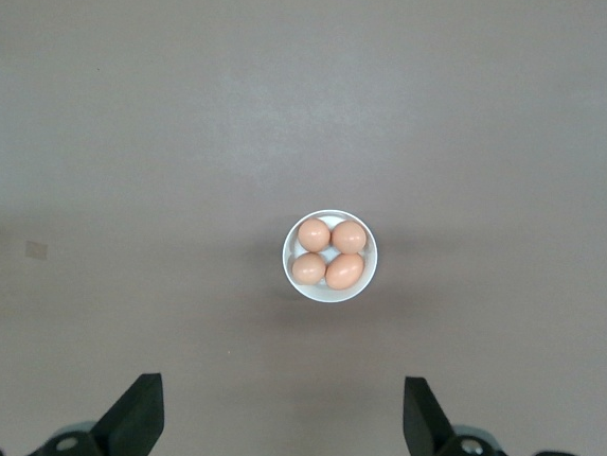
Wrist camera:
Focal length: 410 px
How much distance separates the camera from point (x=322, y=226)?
approx. 51.3 centimeters

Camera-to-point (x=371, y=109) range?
approx. 53.6 centimeters

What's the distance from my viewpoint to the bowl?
approx. 53.5 centimeters

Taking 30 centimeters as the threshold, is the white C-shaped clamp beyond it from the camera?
can't see any white C-shaped clamp

